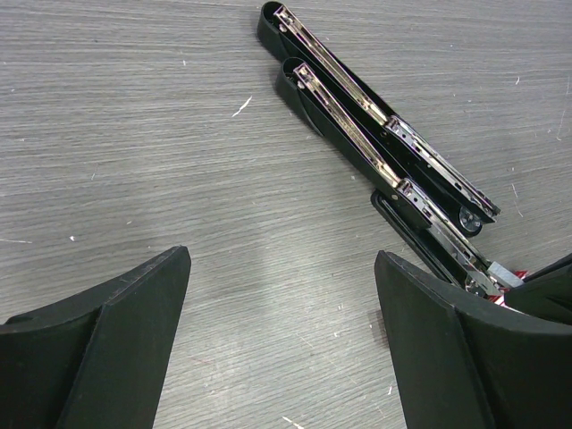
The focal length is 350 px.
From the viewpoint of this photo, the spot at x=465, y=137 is 37.0 cm away.
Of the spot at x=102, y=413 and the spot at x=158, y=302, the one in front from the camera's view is the spot at x=102, y=413.
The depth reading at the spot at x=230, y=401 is 25.3 cm.
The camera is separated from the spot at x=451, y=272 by 32.6 cm.
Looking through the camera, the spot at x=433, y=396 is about 9.2 cm away.
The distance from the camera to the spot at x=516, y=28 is 42.4 cm.
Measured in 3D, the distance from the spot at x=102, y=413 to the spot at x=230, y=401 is 19.3 cm.
